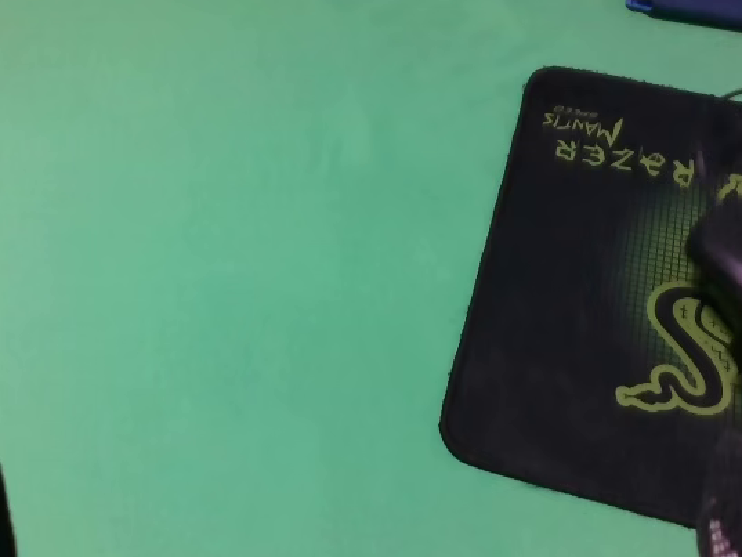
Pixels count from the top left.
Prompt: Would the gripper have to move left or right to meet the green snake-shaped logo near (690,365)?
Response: right

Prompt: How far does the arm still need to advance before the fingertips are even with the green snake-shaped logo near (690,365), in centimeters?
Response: 23.8cm

